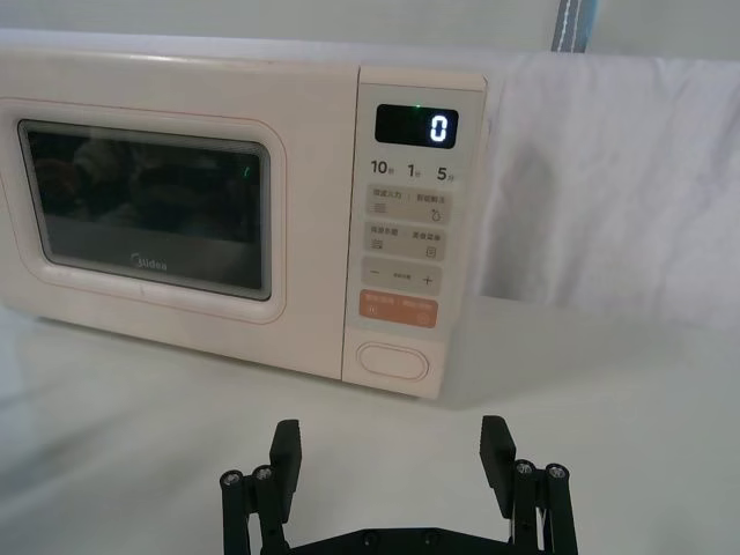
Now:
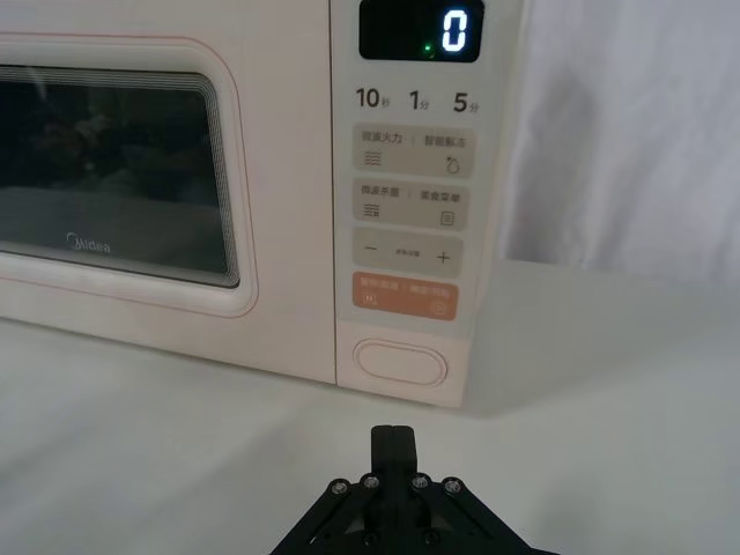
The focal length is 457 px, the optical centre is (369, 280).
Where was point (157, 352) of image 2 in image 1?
[193, 354]
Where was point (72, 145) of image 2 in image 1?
[152, 187]
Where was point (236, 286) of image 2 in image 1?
[267, 299]
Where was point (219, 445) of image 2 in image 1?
[249, 421]
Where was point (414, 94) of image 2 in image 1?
[411, 166]
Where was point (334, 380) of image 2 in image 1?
[340, 376]
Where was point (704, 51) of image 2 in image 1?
[635, 136]
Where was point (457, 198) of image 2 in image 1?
[438, 238]
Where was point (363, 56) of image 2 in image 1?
[377, 140]
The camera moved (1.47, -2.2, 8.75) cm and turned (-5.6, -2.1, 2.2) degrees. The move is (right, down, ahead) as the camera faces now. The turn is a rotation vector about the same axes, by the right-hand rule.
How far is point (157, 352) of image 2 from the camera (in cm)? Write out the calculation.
Match in image 1: (193, 354)
Lens distortion: small
Corrected for the turn = (193, 354) rotated by (5.6, 2.1, -2.2) degrees = (216, 314)
Shift in x = 216 - 157 = 59 px
Pixels from centre = 216 - 369 = -153 px
Depth = (focal length · move right - pixels from centre · move ahead) / shift = (457 · 1.47 - (-153) · 8.75) / 59 = (671.79 - (-1338.75)) / 59 = 2010.54 / 59 = 34.1 cm
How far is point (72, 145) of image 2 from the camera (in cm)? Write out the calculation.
Match in image 1: (152, 187)
Lens distortion: small
Corrected for the turn = (152, 187) rotated by (5.6, 2.1, -2.2) degrees = (163, 150)
Shift in x = 163 - 72 = 91 px
Pixels from centre = 163 - 369 = -206 px
Depth = (focal length · move right - pixels from centre · move ahead) / shift = (457 · 1.47 - (-206) · 8.75) / 91 = (671.79 - (-1802.5)) / 91 = 2474.29 / 91 = 27.2 cm
